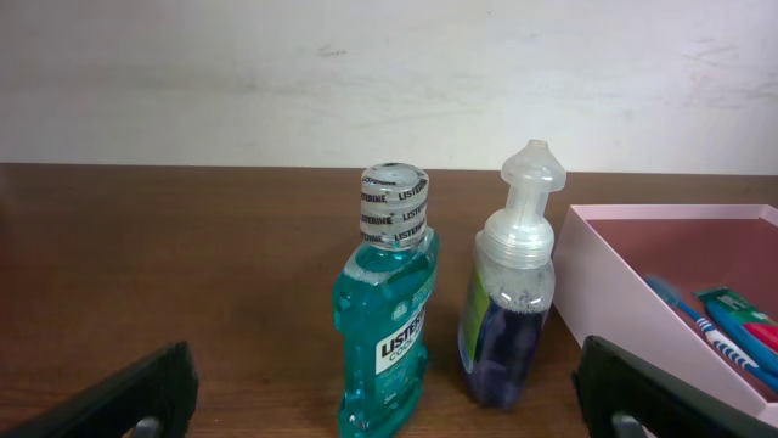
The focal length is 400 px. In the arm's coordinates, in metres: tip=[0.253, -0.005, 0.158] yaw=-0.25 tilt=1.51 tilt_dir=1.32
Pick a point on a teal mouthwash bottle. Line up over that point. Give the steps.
Teal mouthwash bottle: pixel (384, 284)
Where the gripper would land: below the image
Offset right in the image ≈ 0.000 m
Offset up in the image ≈ 0.076 m
Image right, in the arm's axes = (cos(yaw), sin(yaw)) = (cos(-0.25), sin(-0.25)) = (0.969, -0.247)
Image up, in the arm's axes = (-sin(yaw), cos(yaw)) = (0.247, 0.969)
Move = offset right × image right + offset up × image up = 0.000 × (0.969, -0.247) + 0.076 × (0.247, 0.969) = (0.019, 0.074) m
New position = tip + move = (0.253, -0.005) + (0.019, 0.074) = (0.272, 0.069) m
Distance to move = √(0.019² + 0.074²) = 0.076 m
Lined up already (within 0.02 m)? 0.076 ≥ 0.02, so no
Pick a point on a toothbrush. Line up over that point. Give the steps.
Toothbrush: pixel (731, 347)
Where the gripper would land: below the image
Offset right in the image ≈ 0.288 m
Offset up in the image ≈ 0.160 m
Image right, in the arm's axes = (cos(yaw), sin(yaw)) = (cos(-0.25), sin(-0.25)) = (0.969, -0.247)
Image up, in the arm's axes = (-sin(yaw), cos(yaw)) = (0.247, 0.969)
Move = offset right × image right + offset up × image up = 0.288 × (0.969, -0.247) + 0.160 × (0.247, 0.969) = (0.319, 0.084) m
New position = tip + move = (0.253, -0.005) + (0.319, 0.084) = (0.572, 0.079) m
Distance to move = √(0.319² + 0.084²) = 0.330 m
Lined up already (within 0.02 m)? 0.330 ≥ 0.02, so no
